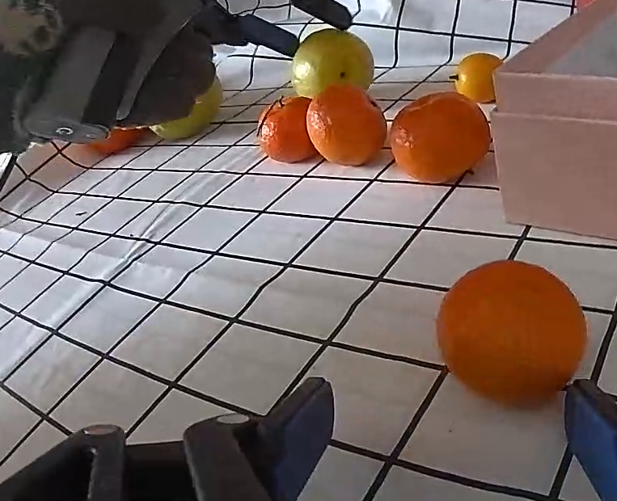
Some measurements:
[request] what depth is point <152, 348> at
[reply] 24.6 cm
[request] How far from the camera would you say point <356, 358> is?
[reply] 20.6 cm
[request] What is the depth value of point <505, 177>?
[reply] 23.5 cm
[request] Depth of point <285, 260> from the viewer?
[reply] 27.4 cm
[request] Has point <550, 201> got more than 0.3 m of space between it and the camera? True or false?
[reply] false
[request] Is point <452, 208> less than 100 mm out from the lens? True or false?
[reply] false
